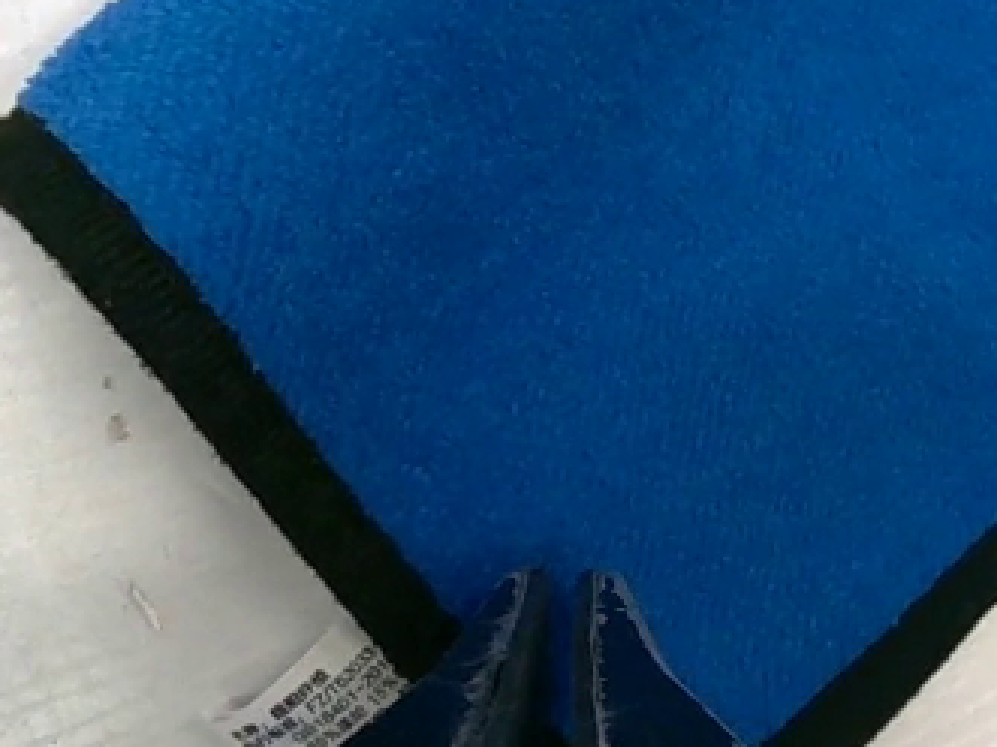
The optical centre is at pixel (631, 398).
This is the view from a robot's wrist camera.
Input: camera frame (x forward, y left, z up): where is the white label relative to the fingertip point, in metres?
Output: (0.006, 0.031, -0.014)
